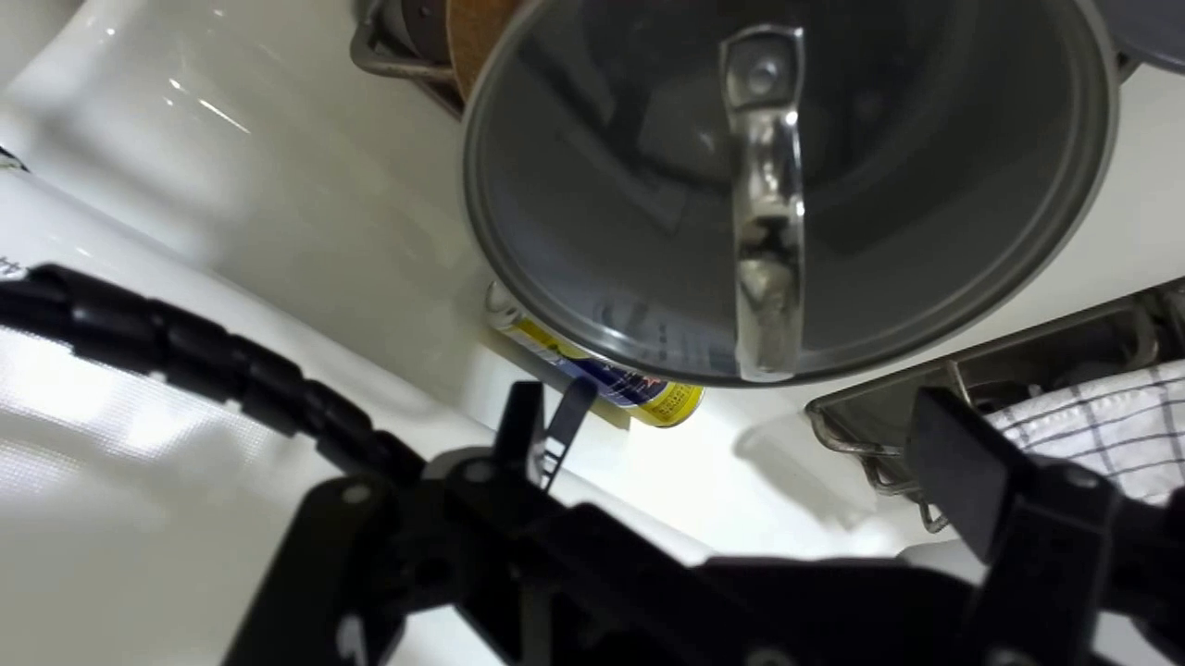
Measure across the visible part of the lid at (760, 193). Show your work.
True size ≈ 16.5 cm
Edge pixels: (465, 193), (1098, 193)
Size in pixels = 1098 − 465 = 633 px
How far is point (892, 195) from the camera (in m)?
0.23
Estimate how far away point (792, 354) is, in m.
0.17
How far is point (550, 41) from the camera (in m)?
0.17
